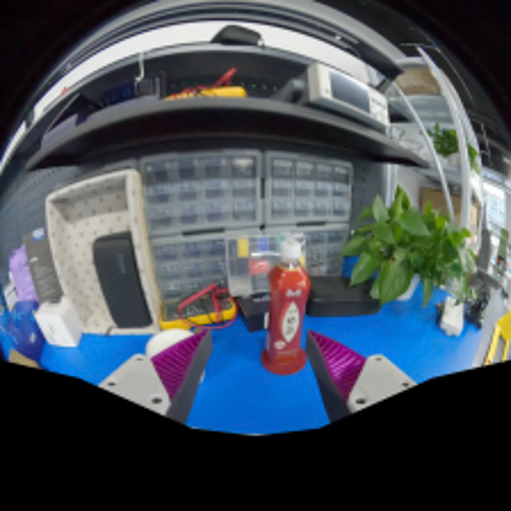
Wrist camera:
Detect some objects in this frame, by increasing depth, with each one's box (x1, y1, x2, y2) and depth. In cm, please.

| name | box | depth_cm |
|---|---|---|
| red bottle | [262, 237, 310, 374] | 25.3 |
| yellow multimeter | [164, 87, 246, 100] | 27.9 |
| white round object | [146, 328, 194, 358] | 28.6 |
| black speaker | [94, 233, 151, 328] | 32.1 |
| black box | [237, 292, 269, 333] | 41.9 |
| yellow multimeter | [160, 297, 235, 331] | 42.0 |
| clear plastic drawer cabinet | [141, 151, 262, 237] | 43.3 |
| black box | [306, 276, 381, 317] | 43.6 |
| clear plastic drawer cabinet | [265, 153, 354, 224] | 48.4 |

